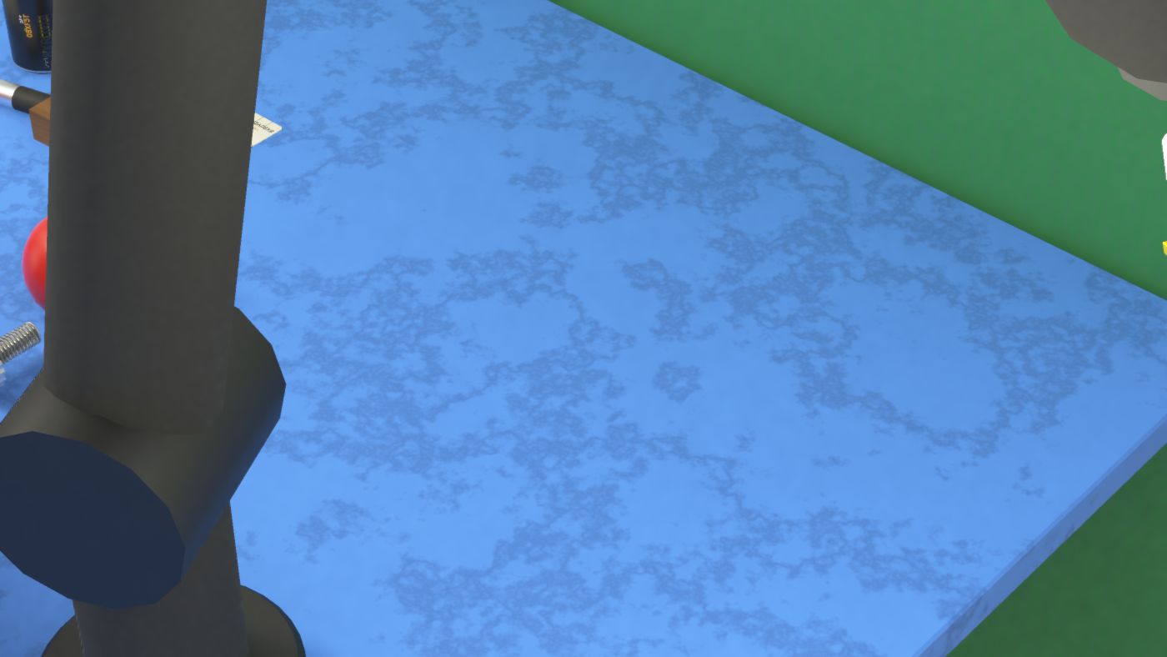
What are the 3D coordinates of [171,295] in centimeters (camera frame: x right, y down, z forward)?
(-17.1, -1.4, 87.1)

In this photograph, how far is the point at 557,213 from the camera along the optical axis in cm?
145.4

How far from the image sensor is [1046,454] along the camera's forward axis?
1.271m

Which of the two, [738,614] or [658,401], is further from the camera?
[658,401]

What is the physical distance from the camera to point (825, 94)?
1.528 meters

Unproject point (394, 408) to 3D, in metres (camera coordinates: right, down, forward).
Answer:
(-0.116, 0.049, 1.294)

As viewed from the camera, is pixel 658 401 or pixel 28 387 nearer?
pixel 28 387

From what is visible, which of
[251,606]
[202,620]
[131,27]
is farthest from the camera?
[251,606]

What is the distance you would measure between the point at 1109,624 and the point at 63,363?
94.3 centimetres

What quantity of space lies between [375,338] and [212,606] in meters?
0.356

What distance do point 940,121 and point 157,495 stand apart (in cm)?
73.5

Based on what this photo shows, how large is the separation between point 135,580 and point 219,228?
0.186m

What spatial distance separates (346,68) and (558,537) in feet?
1.718

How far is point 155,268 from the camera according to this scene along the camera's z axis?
2.818 ft

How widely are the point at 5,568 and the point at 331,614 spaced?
0.622 feet

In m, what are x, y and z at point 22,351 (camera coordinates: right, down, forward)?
(-0.349, 0.014, 1.309)

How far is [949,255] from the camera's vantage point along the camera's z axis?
4.671ft

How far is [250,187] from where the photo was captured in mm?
1472

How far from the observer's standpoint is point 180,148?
2.689 feet

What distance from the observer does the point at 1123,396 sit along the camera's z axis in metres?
1.314

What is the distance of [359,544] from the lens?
1.203 meters

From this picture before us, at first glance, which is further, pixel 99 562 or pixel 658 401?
pixel 658 401

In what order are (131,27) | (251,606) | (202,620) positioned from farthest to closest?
(251,606), (202,620), (131,27)
